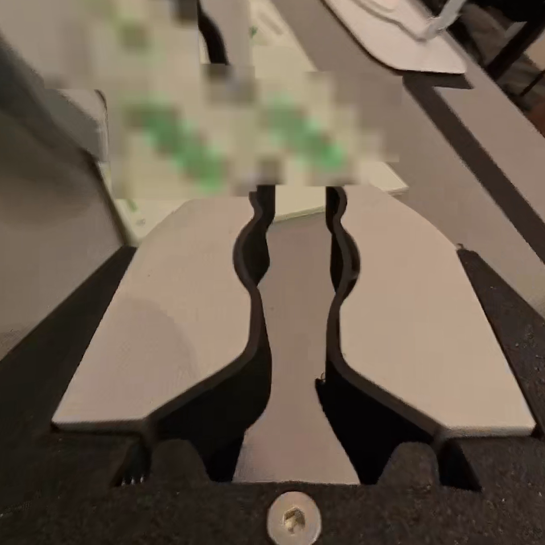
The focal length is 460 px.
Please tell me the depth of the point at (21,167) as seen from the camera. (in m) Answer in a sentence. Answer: The distance from the camera to the point at (21,167) is 0.175m.
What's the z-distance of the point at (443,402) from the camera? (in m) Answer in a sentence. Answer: The camera sees the point at (443,402) at a depth of 0.068m.
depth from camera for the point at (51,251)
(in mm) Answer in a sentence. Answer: From the viewpoint of this photo, the point at (51,251) is 165mm away.
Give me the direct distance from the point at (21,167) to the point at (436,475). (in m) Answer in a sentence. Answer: Between the point at (21,167) and the point at (436,475), the distance is 0.175m.
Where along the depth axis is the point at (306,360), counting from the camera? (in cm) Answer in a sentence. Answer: From where the picture was taken, the point at (306,360) is about 18.9cm away.
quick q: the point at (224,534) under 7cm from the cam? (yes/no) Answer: yes
